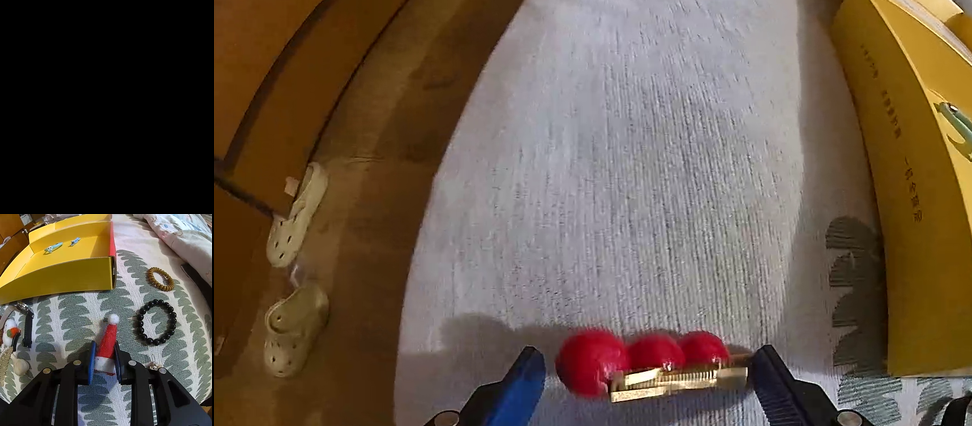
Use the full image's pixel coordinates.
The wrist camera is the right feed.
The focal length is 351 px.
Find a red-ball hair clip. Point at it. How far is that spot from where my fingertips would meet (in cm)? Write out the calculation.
Where the fingertips would meet: pixel (641, 351), depth ≈ 13.1 cm
Red-ball hair clip: pixel (650, 364), depth ≈ 10.7 cm
Ahead = object depth − fingertip depth = 10.7 − 13.1 = -2.4 cm
Right of the fingertips ≈ 0.3 cm
Down from the fingertips ≈ -0.2 cm
Total distance = √(ahead² + right² + down²) = √((-2.4)² + 0.3² + (-0.2)²) = 2.4 cm
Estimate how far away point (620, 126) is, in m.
0.141
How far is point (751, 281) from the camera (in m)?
0.126
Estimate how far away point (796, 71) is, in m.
0.158
